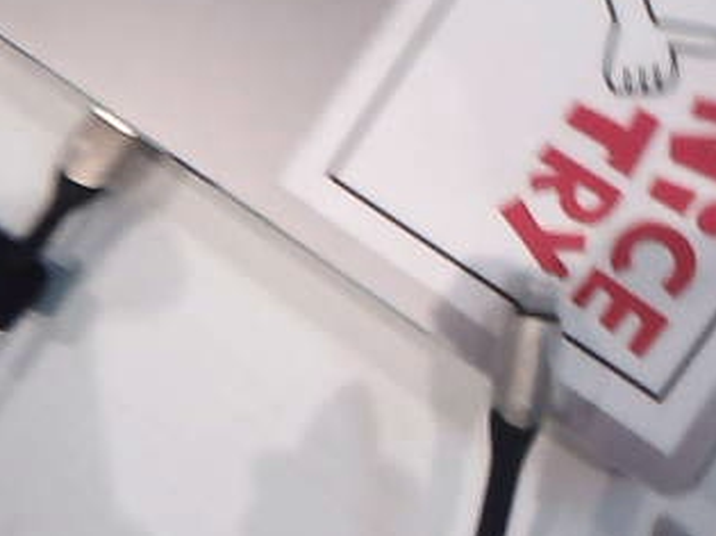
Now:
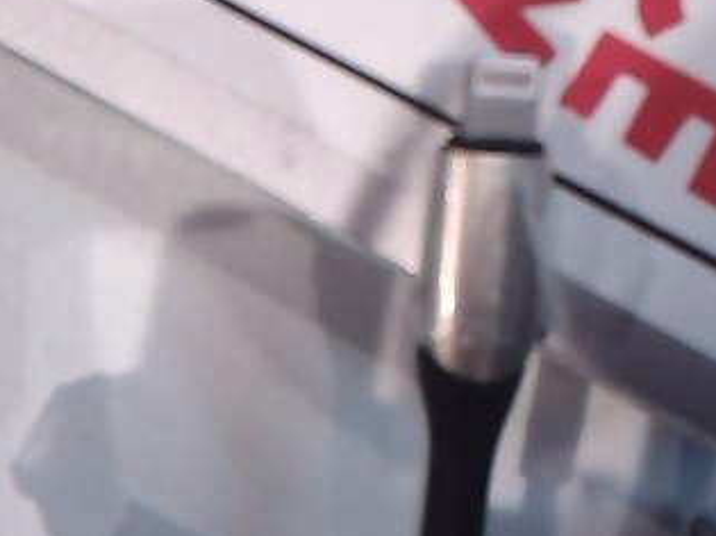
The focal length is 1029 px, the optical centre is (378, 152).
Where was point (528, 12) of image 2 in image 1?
[558, 254]
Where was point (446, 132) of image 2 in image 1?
[513, 306]
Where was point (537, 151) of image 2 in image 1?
[556, 320]
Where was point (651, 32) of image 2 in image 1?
[616, 271]
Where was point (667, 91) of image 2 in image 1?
[620, 300]
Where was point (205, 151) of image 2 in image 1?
[391, 302]
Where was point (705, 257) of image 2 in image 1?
[633, 382]
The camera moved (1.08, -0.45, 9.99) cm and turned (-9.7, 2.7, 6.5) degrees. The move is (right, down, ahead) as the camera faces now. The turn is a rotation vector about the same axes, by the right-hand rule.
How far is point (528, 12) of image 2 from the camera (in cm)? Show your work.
Match in image 1: (558, 254)
Lens distortion: small
Corrected for the turn = (558, 254) rotated by (9.7, -2.7, -6.5) degrees = (509, 61)
Parallax in y = 61 − 12 = 49 px
Pixels from centre = 61 − 152 = -91 px
Depth = (focal length × move down − pixels from centre × move ahead) ÷ parallax = (1029 × (-0.45) − (-91) × 9.99) ÷ 49 = (-463.05 − (-909.09)) ÷ 49 = 446.04 ÷ 49 = 9.1 cm
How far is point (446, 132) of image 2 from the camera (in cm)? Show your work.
Match in image 1: (513, 306)
Lens distortion: small
Corrected for the turn = (513, 306) rotated by (9.7, -2.7, -6.5) degrees = (469, 117)
Parallax in x = 469 − 446 = 23 px
Pixels from centre = 469 − 378 = 91 px
Depth = (focal length × move right − pixels from centre × move ahead) ÷ parallax = (1029 × 1.08 − 91 × 9.99) ÷ 23 = (1111.32 − 909.09) ÷ 23 = 202.23 ÷ 23 = 8.8 cm
